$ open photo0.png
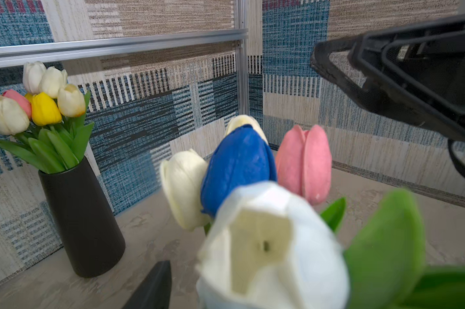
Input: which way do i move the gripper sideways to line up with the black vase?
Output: Left.
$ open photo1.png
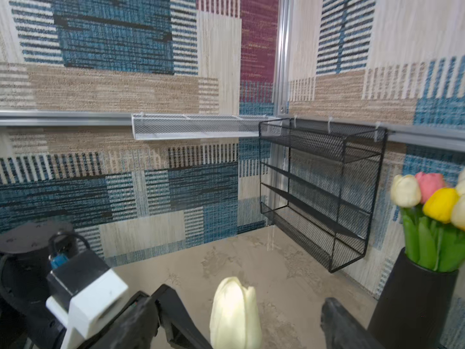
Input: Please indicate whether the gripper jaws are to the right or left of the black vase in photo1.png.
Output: Left.
